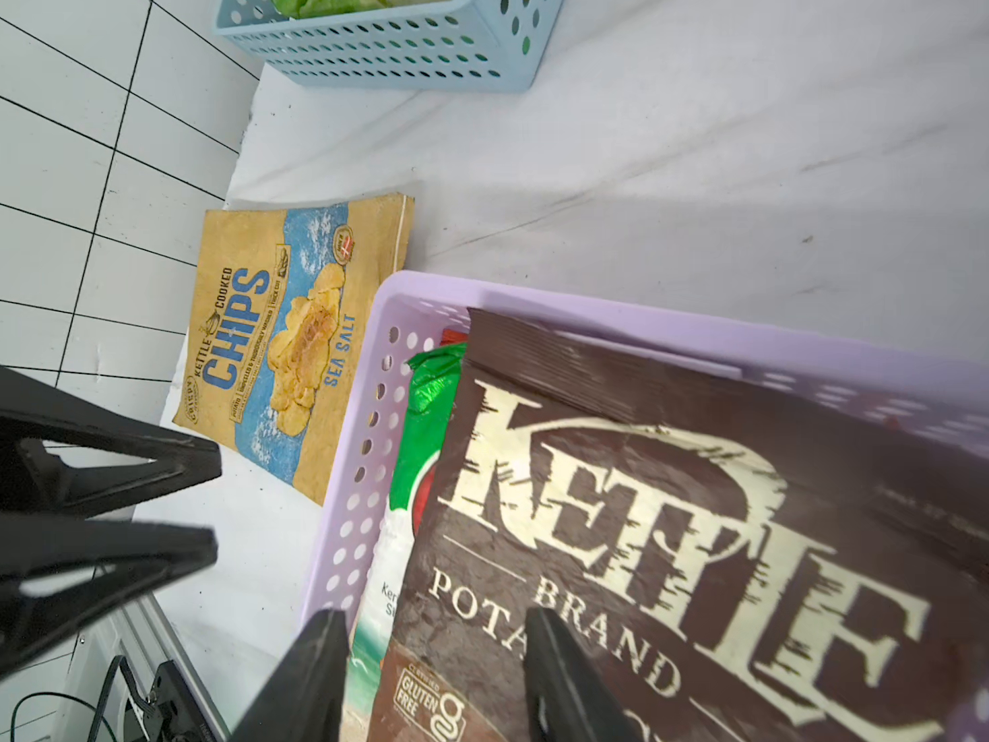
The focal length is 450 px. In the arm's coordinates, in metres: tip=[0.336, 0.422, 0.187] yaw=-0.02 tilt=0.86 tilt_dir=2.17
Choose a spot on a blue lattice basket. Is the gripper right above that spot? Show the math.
Blue lattice basket: pixel (471, 42)
Going straight down, the gripper lands at: (571, 566)
Offset right in the picture ≈ -0.049 m
Offset up in the picture ≈ 0.257 m
Picture right, in the arm's axes = (cos(yaw), sin(yaw)) = (cos(-0.02), sin(-0.02)) = (1.000, -0.020)
Picture up, in the arm's axes = (-sin(yaw), cos(yaw)) = (0.020, 1.000)
Move = offset right × picture right + offset up × picture up = -0.049 × (1.000, -0.020) + 0.257 × (0.020, 1.000) = (-0.044, 0.258) m
New position = tip + move = (0.336, 0.422) + (-0.044, 0.258) = (0.292, 0.680) m
Distance to move = √((-0.044)² + 0.258²) = 0.262 m
Lined up (within 0.02 m)? 0.262 ≥ 0.02, so no
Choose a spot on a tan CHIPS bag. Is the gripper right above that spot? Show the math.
Tan CHIPS bag: pixel (292, 271)
Going straight down, the gripper lands at: (571, 566)
Offset right in the picture ≈ -0.251 m
Offset up in the picture ≈ 0.189 m
Picture right, in the arm's axes = (cos(yaw), sin(yaw)) = (cos(-0.02), sin(-0.02)) = (1.000, -0.020)
Picture up, in the arm's axes = (-sin(yaw), cos(yaw)) = (0.020, 1.000)
Move = offset right × picture right + offset up × picture up = -0.251 × (1.000, -0.020) + 0.189 × (0.020, 1.000) = (-0.247, 0.194) m
New position = tip + move = (0.336, 0.422) + (-0.247, 0.194) = (0.089, 0.616) m
Distance to move = √((-0.247)² + 0.194²) = 0.314 m
Lined up (within 0.02 m)? 0.314 ≥ 0.02, so no
